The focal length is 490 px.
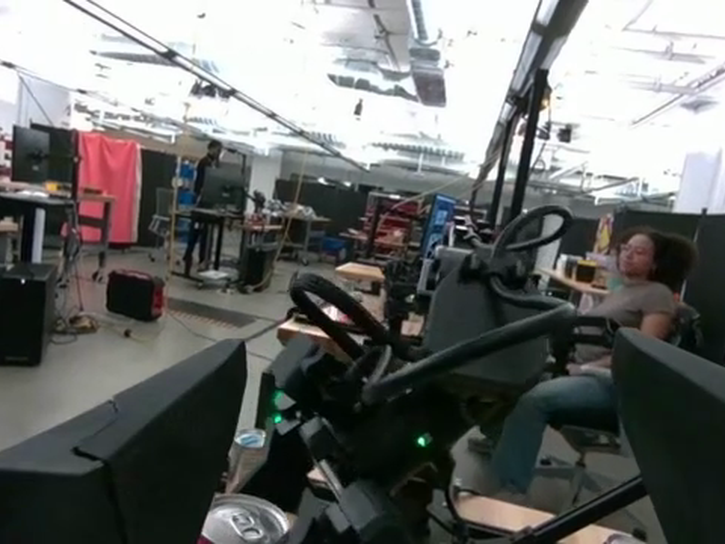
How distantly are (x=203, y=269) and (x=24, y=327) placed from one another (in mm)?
2530

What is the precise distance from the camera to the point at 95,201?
5.09 m

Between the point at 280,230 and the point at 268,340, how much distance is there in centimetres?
191.2

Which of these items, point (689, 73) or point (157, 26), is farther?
point (157, 26)

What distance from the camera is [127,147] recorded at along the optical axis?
5.37 meters

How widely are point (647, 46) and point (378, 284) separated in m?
3.59

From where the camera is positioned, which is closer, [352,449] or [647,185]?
[352,449]

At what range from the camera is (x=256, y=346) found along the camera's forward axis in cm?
389.2

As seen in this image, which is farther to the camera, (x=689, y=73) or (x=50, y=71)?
(x=50, y=71)

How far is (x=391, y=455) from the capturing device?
27.9 cm

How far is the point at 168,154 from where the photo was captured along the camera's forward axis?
5.57 metres

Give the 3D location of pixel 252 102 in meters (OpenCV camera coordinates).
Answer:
(-1.229, -1.902, 5.486)

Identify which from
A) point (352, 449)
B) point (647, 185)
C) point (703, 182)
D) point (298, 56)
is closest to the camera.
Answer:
point (352, 449)

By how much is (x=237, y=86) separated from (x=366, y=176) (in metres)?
1.78

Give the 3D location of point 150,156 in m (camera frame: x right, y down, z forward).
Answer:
(-2.414, -1.312, 5.548)

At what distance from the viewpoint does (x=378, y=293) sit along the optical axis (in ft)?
7.34

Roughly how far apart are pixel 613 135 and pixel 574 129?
38.2 cm

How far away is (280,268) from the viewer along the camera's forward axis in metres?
5.97

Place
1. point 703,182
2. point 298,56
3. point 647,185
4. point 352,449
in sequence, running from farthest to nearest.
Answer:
point 298,56 → point 647,185 → point 703,182 → point 352,449

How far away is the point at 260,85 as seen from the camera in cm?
557.7

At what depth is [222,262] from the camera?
5.82m

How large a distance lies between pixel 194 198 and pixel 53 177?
5.922ft

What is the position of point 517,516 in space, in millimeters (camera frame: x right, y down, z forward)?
(250, 394, 782)
